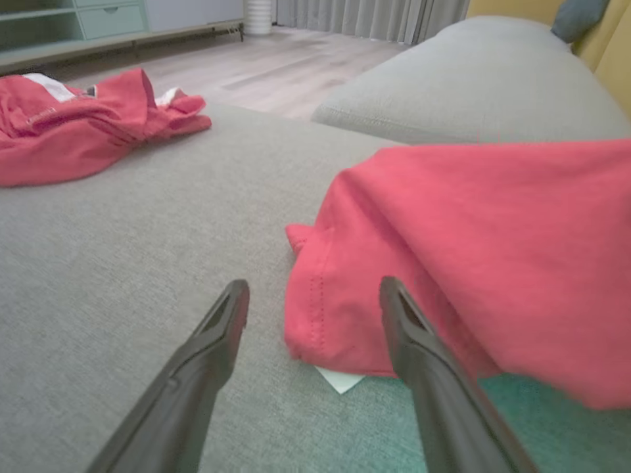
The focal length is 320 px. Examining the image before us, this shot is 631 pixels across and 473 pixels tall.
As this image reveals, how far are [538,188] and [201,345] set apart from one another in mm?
124

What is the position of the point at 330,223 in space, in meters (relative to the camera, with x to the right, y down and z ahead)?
(0.008, -0.007, 0.168)

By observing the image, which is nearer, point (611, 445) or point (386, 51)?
point (611, 445)

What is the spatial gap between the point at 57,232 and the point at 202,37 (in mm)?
3374

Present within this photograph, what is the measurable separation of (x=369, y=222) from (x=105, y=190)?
0.679 ft

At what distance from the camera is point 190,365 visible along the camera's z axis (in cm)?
7.5

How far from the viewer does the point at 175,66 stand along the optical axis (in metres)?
2.145

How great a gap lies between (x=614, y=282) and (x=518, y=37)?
1.585 meters

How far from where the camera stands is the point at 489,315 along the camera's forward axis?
10.5 cm

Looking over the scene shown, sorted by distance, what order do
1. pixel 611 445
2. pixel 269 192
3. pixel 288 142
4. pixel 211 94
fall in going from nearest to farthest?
1. pixel 611 445
2. pixel 269 192
3. pixel 288 142
4. pixel 211 94

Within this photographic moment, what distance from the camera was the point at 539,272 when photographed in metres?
0.103

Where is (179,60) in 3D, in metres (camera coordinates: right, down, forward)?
(-0.927, -1.197, 2.264)

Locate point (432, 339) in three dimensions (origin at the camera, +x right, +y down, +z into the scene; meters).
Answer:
(0.029, 0.026, 0.079)

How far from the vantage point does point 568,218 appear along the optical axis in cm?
10.7

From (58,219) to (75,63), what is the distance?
2553mm

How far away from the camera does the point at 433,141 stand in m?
0.519

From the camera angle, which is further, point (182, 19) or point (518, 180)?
point (182, 19)

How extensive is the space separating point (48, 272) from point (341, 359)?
17.4 centimetres

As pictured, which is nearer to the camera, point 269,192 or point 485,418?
point 485,418

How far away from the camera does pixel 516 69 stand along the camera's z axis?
75.8 centimetres

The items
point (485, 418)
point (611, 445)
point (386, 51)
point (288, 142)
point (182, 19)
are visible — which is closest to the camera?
point (485, 418)

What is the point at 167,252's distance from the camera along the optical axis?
7.56 inches

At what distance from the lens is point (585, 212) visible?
0.105m
